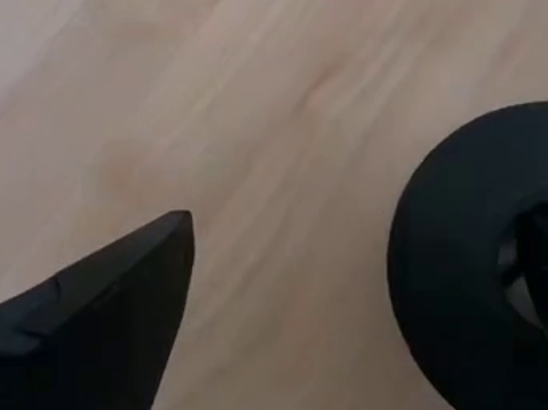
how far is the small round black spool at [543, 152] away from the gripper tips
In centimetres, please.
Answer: 4.2 centimetres
